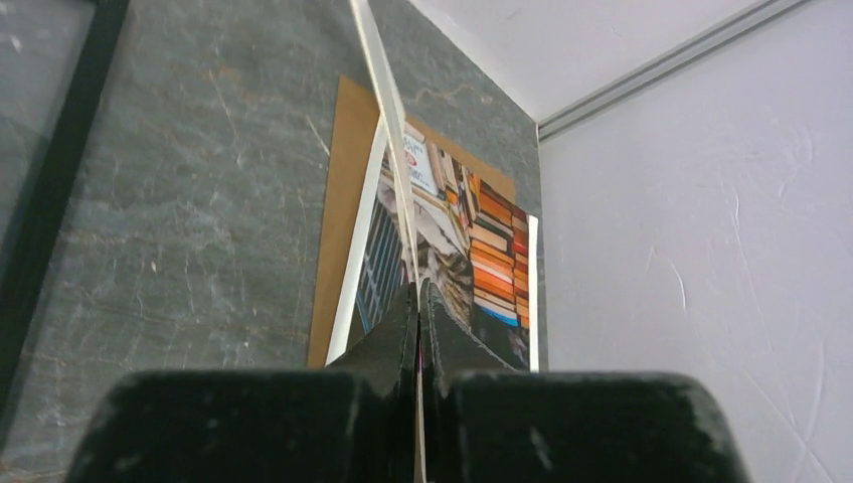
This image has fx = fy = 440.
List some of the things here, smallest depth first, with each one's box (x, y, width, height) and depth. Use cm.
black frame: [0, 0, 129, 412]; 24.1 cm
brown cardboard sheet: [307, 76, 208, 292]; 45.7 cm
printed photo poster: [350, 124, 180, 246]; 52.8 cm

